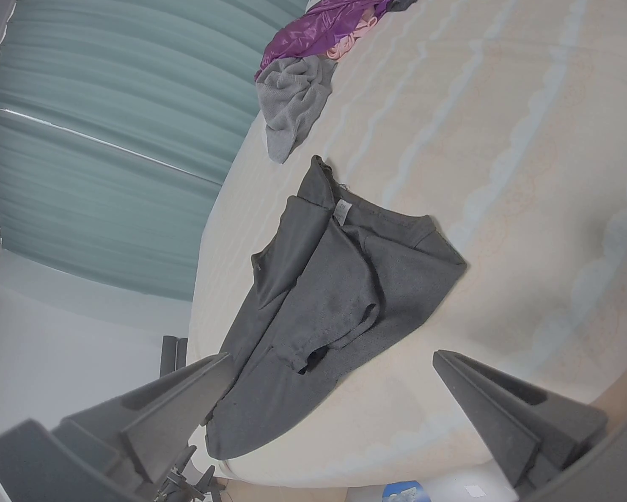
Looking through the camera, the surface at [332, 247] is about 8.4 inches away.
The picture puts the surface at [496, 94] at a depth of 4.1 inches.
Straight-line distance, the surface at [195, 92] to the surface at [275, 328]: 64.4 inches.
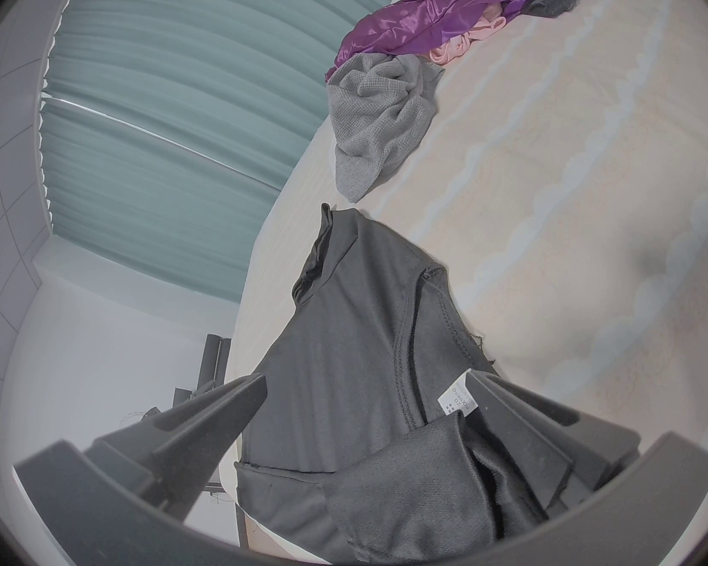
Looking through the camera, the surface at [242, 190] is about 57.6 inches away.
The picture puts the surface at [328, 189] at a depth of 17.0 inches.
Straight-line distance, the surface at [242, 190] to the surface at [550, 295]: 71.1 inches.
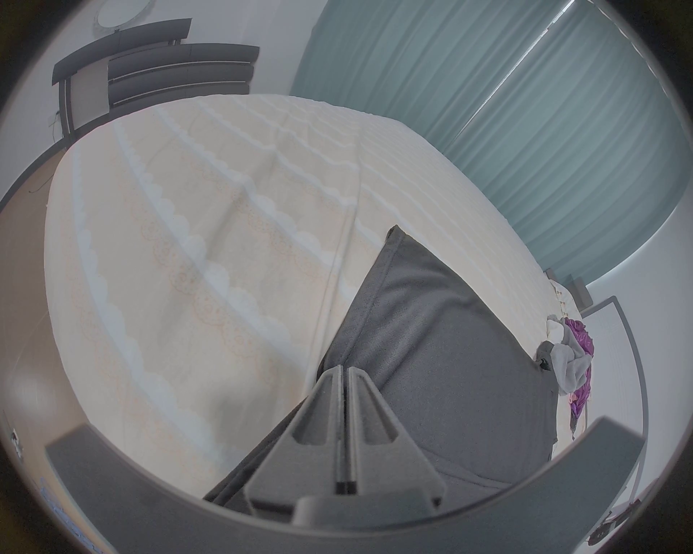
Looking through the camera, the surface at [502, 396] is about 6.8 inches away.
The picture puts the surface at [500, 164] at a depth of 37.0 inches.
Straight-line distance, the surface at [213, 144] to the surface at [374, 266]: 9.8 inches.
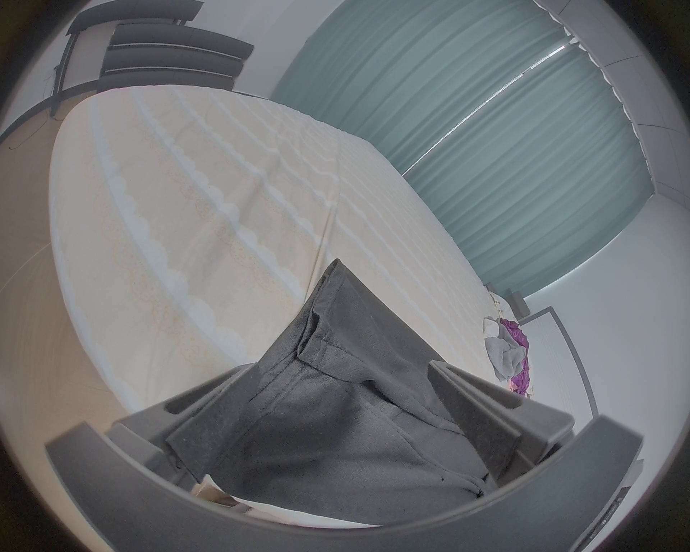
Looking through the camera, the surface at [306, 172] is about 11.4 inches away.
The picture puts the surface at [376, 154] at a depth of 40.0 inches.
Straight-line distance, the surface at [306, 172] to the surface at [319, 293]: 8.9 inches.
